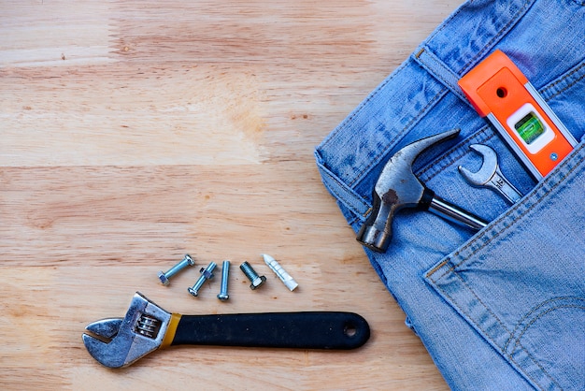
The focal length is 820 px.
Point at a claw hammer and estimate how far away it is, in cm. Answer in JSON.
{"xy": [407, 195], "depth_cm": 59.2}
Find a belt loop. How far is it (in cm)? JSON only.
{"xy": [438, 70], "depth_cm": 60.7}
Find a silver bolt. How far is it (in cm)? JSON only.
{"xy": [224, 281], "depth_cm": 63.3}
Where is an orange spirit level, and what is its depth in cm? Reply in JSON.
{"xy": [518, 113], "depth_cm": 59.0}
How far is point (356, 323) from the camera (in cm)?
62.5
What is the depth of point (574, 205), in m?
0.575
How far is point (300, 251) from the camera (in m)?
0.639
